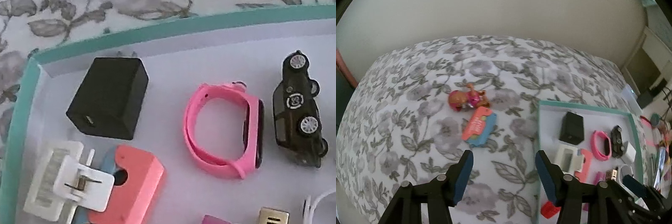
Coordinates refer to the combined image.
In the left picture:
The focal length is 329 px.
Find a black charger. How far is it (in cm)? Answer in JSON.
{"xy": [109, 99], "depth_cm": 20.8}
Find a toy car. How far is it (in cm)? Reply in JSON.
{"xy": [297, 108], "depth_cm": 17.1}
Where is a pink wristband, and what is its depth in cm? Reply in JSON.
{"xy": [225, 130], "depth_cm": 20.9}
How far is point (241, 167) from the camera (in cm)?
17.7
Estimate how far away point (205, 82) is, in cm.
22.7
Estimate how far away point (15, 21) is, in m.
0.326
